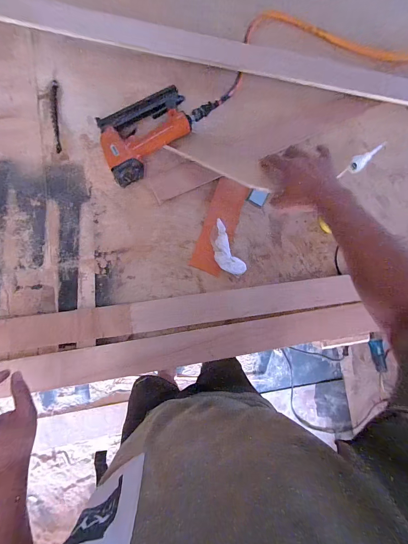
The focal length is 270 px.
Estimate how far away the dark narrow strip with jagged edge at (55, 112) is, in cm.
58.9
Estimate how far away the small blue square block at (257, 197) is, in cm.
62.1
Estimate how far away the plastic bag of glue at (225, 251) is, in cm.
58.9
